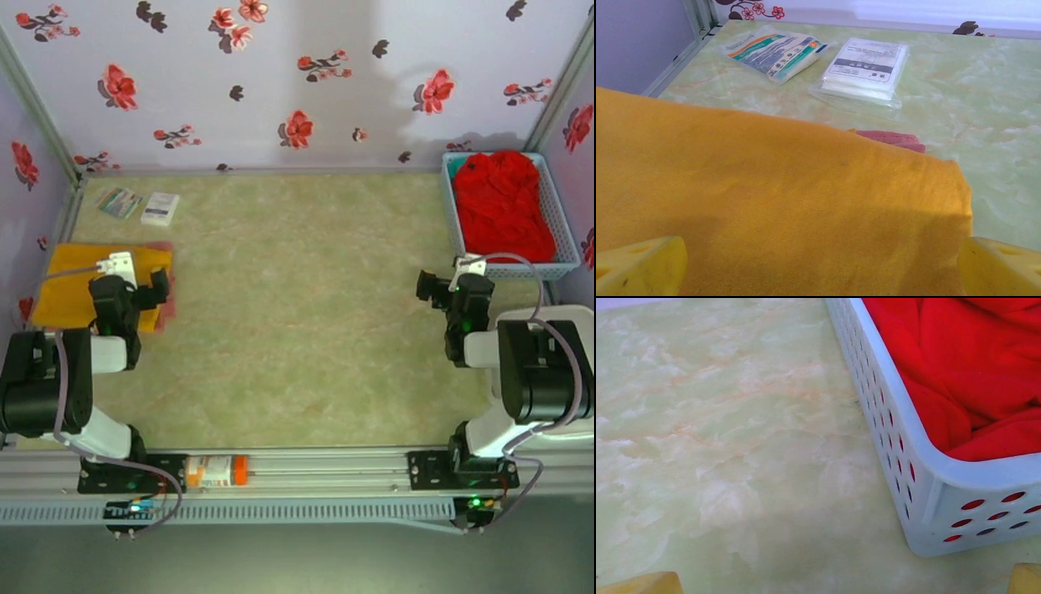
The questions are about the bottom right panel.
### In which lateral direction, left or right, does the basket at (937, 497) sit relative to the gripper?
The answer is right.

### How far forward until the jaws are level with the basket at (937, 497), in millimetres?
21 mm in the pointing direction.

